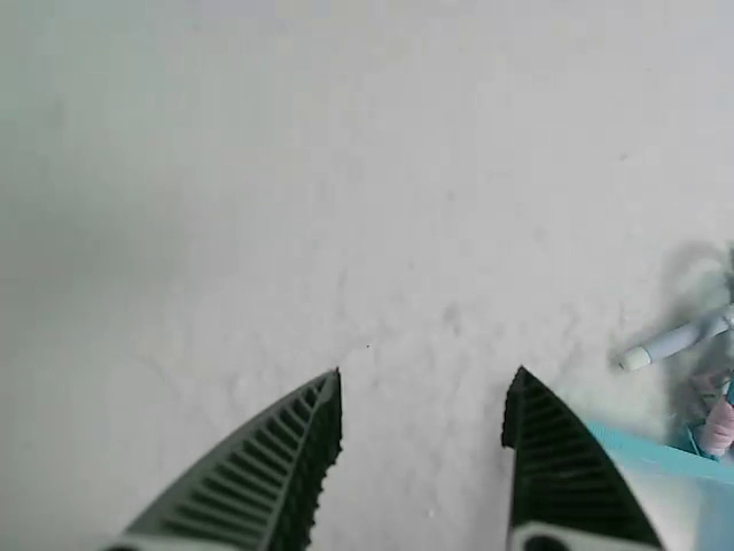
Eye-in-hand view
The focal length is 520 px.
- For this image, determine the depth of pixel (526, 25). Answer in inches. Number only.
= 12.9
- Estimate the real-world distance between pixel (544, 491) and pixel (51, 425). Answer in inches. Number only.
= 11.1
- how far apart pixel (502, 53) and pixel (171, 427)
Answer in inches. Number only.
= 11.7
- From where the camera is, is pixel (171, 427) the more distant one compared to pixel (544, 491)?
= Yes
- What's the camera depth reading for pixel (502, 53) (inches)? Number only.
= 12.8
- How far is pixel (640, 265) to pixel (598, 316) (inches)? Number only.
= 1.6
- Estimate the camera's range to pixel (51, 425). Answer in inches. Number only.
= 11.1
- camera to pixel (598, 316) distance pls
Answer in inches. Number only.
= 11.9
